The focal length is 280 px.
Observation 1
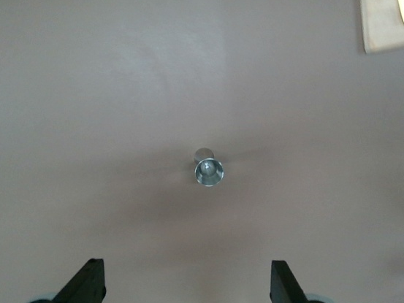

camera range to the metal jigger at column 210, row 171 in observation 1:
492 mm
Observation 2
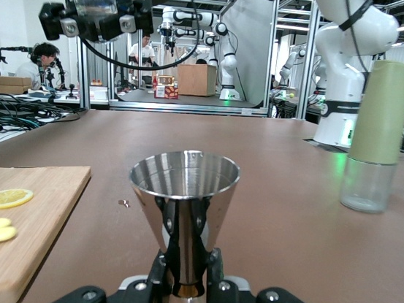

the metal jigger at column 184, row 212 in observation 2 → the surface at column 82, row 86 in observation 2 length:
1501 mm
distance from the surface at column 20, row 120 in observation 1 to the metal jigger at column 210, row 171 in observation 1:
366 mm
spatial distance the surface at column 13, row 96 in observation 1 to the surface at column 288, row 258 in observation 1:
660 mm
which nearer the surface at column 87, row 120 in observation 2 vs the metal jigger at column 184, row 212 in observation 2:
the metal jigger at column 184, row 212 in observation 2
